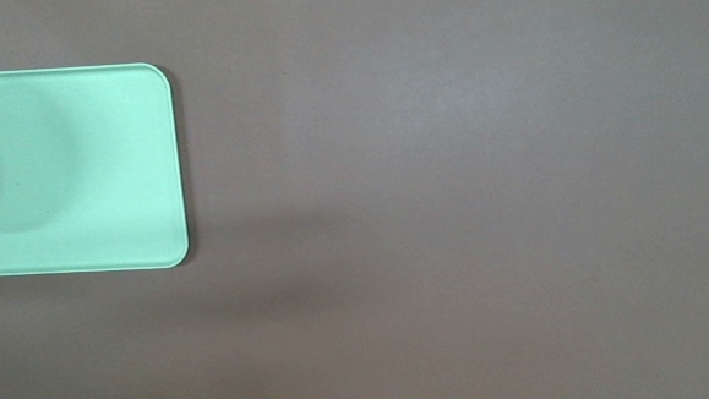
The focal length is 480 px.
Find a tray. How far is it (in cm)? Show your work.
Position in the image: (72, 189)
Endpoints: (65, 69), (74, 271)
Apparent size = √((74 − 65)² + (271 − 69)²) = 202 px
Actual size ≈ 26.8 cm
Depth = focal length × actual size ÷ apparent size = 480 × 26.8 ÷ 202 = 63.7 cm
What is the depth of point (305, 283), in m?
0.650
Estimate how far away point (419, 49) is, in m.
0.587
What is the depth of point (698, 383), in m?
0.661
